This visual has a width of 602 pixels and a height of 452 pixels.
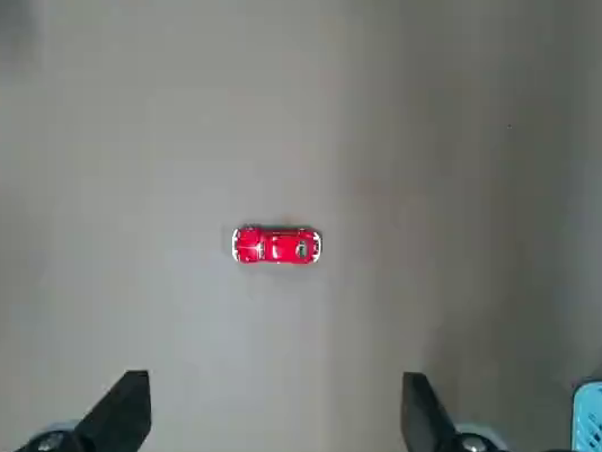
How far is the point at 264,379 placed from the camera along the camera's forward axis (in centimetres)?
61.3

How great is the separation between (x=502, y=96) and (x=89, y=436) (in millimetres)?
601

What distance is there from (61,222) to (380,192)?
1.418 ft

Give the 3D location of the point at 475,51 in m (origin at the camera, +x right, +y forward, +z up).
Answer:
(0.223, 0.563, 0.224)

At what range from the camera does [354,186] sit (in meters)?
0.583

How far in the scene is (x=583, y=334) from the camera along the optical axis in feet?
1.975

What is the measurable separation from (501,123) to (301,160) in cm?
26.5

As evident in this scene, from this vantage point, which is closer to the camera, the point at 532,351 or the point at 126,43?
the point at 126,43

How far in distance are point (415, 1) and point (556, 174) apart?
291 mm

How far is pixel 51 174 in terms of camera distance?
583 millimetres

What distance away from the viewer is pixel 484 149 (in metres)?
0.576

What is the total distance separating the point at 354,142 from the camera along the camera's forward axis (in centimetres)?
57.7

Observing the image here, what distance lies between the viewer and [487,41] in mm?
562

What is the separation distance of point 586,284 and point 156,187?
601 mm

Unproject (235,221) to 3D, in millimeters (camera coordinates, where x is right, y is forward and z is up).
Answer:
(-89, 590, 6)

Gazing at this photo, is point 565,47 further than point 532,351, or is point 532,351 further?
point 532,351

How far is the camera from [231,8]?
56.0 centimetres

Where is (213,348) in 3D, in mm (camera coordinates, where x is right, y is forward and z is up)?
(-123, 608, -173)

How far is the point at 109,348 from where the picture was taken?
23.95 inches

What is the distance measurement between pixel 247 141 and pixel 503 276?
0.392 metres
